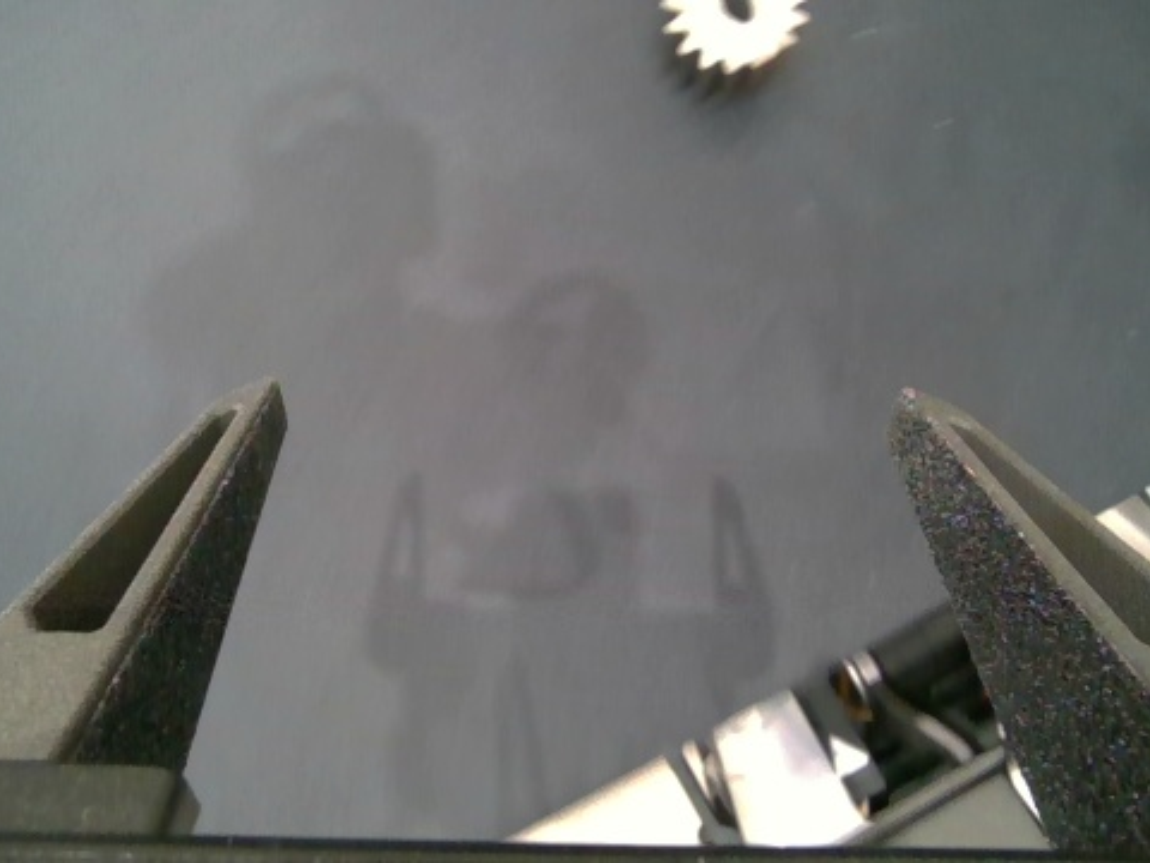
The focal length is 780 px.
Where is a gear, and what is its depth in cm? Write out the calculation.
Position in the image: (727, 46)
Edge pixels: (676, 41), (794, 41)
Size in the image = 794 - 676 = 118 px
Physical size: about 3.8 cm
Depth = focal length * physical size / size in the image = 780 * 3.8 / 118 = 25.1 cm
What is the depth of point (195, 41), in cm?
27.3
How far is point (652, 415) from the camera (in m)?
0.267
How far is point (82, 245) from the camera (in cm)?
26.9
